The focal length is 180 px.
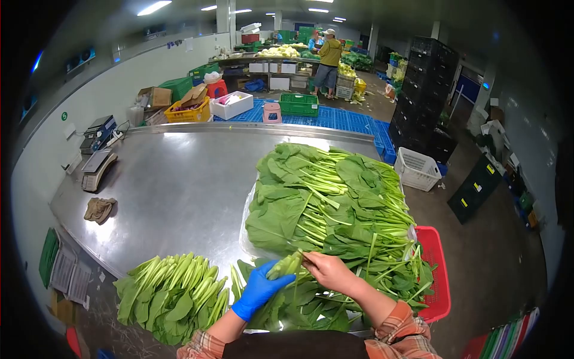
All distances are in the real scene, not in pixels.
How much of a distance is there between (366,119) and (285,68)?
6.811 feet

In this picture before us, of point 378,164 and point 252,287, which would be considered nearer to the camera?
point 252,287

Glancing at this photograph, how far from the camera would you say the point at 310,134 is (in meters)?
1.117

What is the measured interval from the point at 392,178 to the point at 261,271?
1.972 ft

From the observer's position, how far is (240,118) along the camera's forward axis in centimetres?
259.7

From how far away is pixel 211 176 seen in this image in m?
0.849

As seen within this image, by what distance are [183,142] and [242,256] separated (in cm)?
87.4

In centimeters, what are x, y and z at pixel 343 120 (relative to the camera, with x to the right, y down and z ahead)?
(84.6, -97.7, 270.0)

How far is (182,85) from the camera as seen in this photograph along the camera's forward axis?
6.925 ft

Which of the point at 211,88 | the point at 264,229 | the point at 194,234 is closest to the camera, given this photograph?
the point at 264,229

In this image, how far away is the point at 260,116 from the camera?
2.652 metres

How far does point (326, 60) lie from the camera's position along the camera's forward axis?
306.4cm

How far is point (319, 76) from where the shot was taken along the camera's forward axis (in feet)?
10.536

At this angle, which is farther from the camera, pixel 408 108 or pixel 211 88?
pixel 211 88

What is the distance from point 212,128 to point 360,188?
104.5 cm

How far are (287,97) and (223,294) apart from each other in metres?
2.936

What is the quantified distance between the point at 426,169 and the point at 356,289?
8.293ft

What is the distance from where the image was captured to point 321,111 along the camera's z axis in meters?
2.762

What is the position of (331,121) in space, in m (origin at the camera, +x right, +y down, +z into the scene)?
(0.628, -0.919, 2.608)

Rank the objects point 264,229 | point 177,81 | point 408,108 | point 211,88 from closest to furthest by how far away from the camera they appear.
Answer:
point 264,229
point 408,108
point 177,81
point 211,88

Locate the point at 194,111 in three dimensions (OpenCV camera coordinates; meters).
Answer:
(-1.127, -0.838, 1.844)

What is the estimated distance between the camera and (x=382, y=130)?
2600mm

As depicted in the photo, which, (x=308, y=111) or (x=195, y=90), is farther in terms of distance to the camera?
(x=308, y=111)
